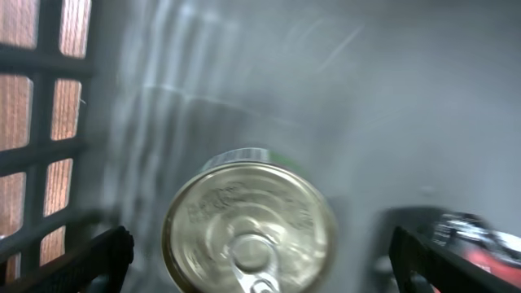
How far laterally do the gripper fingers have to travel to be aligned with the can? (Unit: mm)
5 mm to the left, roughly.
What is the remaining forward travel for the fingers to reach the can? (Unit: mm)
About 27 mm along the axis.
